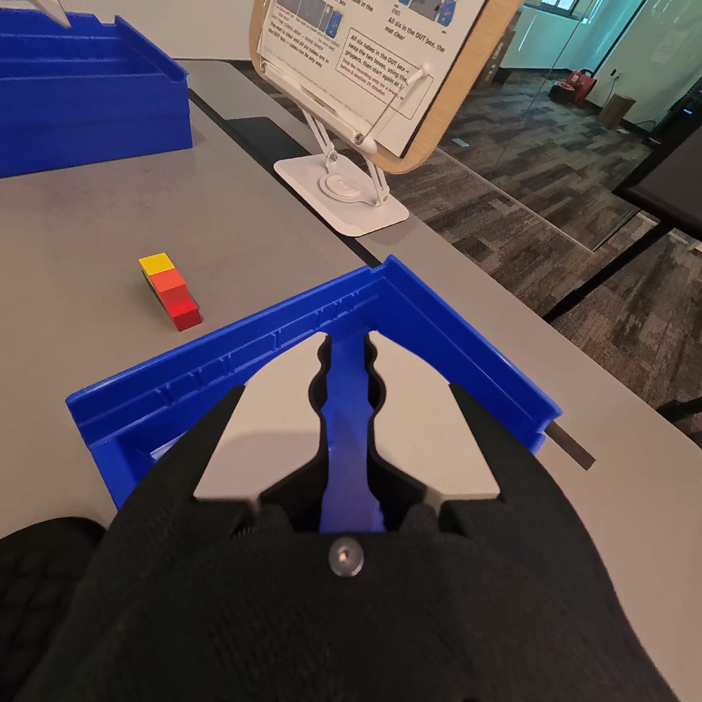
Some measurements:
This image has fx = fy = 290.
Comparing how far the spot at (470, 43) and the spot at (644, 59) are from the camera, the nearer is the spot at (470, 43).
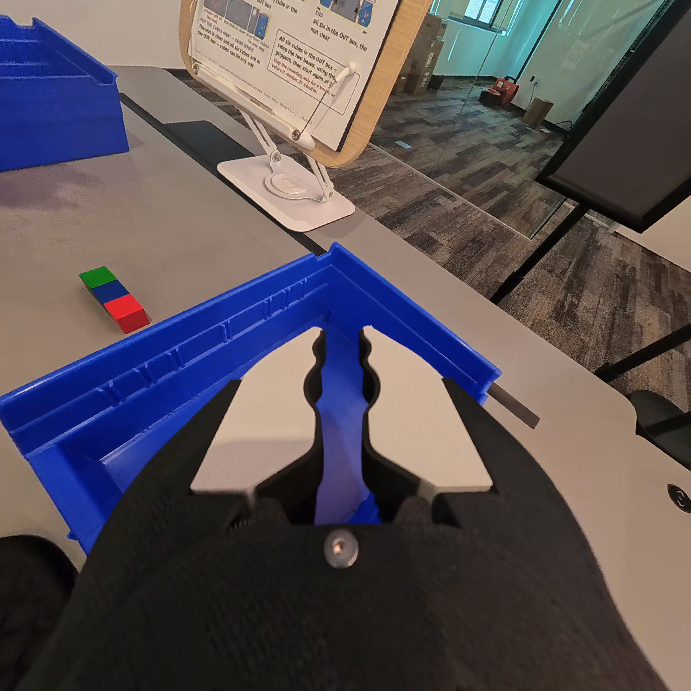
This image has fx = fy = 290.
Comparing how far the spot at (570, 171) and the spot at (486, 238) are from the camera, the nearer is the spot at (570, 171).
